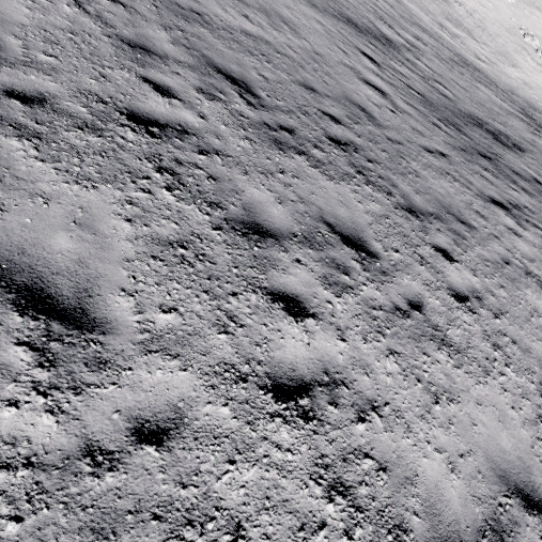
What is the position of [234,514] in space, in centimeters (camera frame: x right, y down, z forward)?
(-28, 191, 260)

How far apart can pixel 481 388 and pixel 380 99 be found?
9395mm

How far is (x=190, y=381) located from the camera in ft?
10.1

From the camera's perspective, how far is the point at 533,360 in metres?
5.76

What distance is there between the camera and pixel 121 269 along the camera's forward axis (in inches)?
135

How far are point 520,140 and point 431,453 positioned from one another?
2034 cm

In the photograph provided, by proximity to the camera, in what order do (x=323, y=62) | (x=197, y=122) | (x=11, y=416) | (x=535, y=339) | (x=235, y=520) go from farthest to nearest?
(x=323, y=62) > (x=535, y=339) > (x=197, y=122) > (x=235, y=520) > (x=11, y=416)

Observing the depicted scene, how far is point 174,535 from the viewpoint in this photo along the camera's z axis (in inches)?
94.0

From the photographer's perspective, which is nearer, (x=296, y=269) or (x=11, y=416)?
(x=11, y=416)

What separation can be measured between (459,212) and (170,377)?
791 centimetres

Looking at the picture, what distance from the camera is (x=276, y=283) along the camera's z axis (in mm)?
4206

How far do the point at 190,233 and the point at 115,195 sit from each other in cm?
89

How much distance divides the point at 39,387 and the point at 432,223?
7120mm

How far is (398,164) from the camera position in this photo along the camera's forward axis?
830cm

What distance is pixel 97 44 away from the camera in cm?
562

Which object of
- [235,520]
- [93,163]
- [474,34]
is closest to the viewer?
[235,520]

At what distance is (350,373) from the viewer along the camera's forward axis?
3.88m

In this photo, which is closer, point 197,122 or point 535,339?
point 197,122

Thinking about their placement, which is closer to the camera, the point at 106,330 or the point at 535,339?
the point at 106,330

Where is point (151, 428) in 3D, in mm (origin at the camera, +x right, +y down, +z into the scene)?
(-950, 1260, 2724)

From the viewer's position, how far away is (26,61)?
4651mm

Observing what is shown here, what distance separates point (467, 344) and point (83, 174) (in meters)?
5.77

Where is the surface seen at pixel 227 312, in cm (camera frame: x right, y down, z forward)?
(-46, 45, 365)
